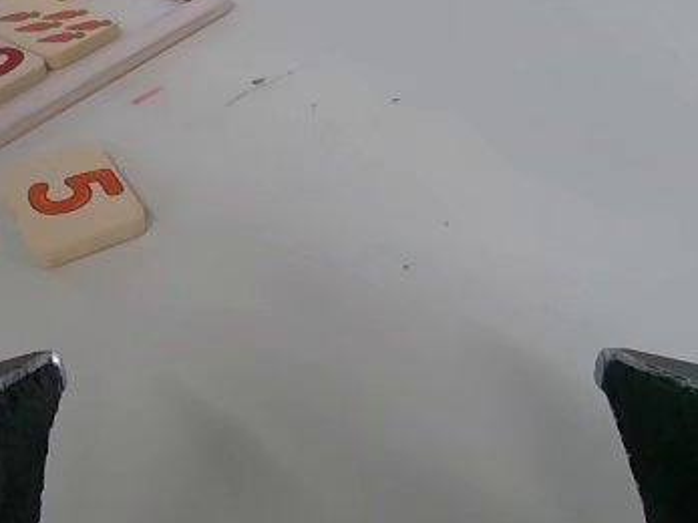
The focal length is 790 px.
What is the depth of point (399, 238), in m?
0.175
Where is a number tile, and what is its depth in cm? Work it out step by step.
Location: (69, 200)
Edge pixels: (17, 223), (125, 184)
Size in the image = sqrt((125 - 17)^2 + (223 - 184)^2) = 115 px
Physical size ≈ 2.6 cm
Distance from the camera = focal length * physical size / size in the image = 790 * 2.6 / 115 = 17.9 cm
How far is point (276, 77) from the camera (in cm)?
22.2
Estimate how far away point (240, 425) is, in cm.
14.3
